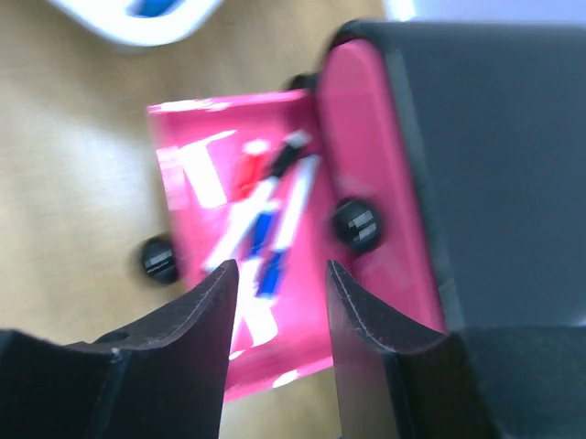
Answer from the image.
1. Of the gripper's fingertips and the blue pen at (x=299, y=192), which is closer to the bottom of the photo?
The gripper's fingertips
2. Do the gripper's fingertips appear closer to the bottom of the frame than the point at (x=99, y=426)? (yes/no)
No
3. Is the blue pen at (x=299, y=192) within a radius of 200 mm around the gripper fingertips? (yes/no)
Yes
